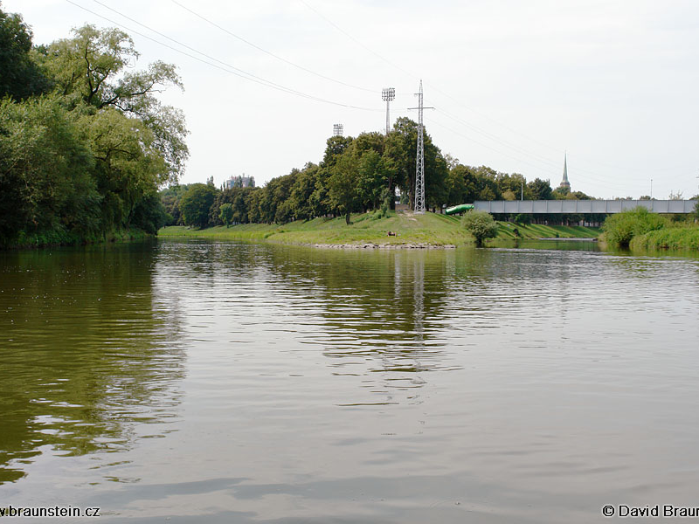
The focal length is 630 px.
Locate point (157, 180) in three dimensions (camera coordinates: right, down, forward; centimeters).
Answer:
(-2049, -873, 6705)

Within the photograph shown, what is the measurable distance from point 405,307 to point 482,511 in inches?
604

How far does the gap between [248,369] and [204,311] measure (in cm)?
865

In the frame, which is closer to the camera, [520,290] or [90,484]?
[90,484]

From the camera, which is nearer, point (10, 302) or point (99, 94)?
point (10, 302)

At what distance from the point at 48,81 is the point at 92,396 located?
185 ft

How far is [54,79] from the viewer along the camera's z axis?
203 feet

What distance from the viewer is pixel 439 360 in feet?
41.4

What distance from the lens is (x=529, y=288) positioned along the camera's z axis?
2849cm

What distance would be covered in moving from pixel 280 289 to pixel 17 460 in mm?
20238

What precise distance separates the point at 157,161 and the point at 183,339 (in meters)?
54.1

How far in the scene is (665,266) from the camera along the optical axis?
44.6m

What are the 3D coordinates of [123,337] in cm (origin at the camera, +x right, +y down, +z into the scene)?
(-531, 178, 1475)

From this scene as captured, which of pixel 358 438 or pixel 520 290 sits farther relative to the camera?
pixel 520 290

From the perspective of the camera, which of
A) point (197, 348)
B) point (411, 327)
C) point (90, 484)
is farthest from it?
point (411, 327)

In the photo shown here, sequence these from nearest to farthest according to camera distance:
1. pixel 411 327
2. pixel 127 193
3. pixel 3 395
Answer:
pixel 3 395 → pixel 411 327 → pixel 127 193

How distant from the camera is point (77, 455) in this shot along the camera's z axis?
7132mm

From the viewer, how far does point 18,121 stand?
4640cm

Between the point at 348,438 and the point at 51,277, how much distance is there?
26037 mm

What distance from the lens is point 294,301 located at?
890 inches

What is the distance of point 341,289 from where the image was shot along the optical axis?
2721 cm

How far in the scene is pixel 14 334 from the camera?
14872mm

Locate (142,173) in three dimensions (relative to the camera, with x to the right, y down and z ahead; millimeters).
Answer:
(-20933, -8984, 63587)
